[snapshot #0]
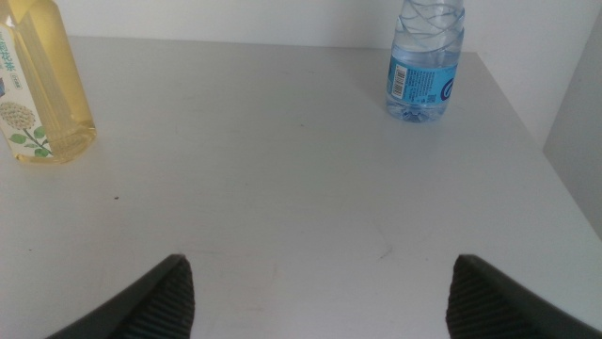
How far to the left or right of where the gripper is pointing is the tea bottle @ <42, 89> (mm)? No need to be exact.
215 millimeters to the left

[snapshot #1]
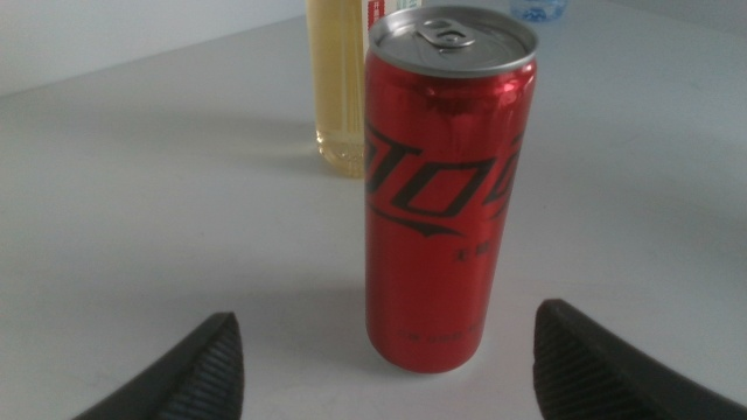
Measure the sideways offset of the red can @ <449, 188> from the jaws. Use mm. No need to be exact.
20 millimeters to the right

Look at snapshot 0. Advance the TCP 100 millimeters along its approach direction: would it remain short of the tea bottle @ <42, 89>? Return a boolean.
true

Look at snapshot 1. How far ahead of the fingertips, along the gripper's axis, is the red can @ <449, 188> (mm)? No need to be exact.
60 millimeters

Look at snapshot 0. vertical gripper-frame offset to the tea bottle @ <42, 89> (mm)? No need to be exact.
11 millimeters up

